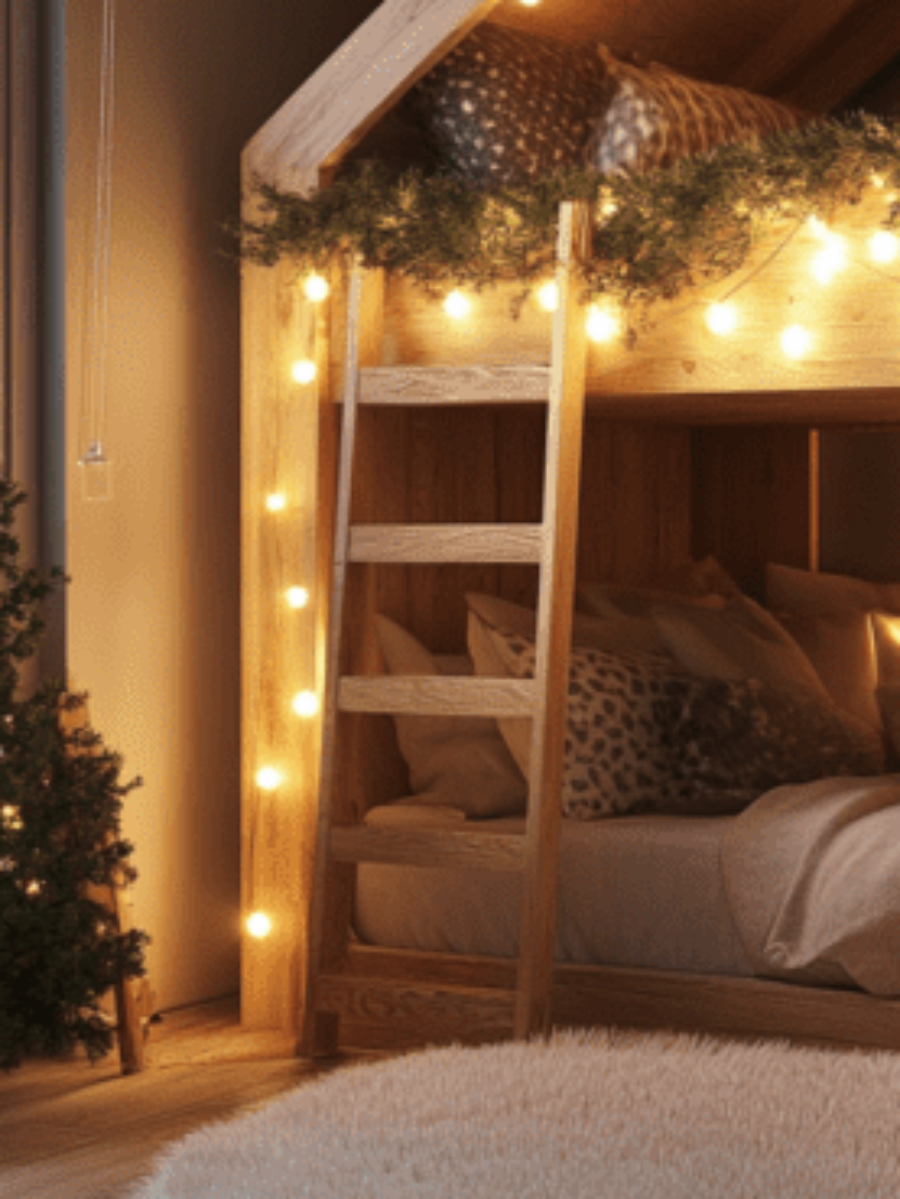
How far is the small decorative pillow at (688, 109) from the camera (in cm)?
383.6
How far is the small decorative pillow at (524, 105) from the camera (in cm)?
390.6
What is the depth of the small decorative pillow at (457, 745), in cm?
390.6
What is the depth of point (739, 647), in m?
4.16
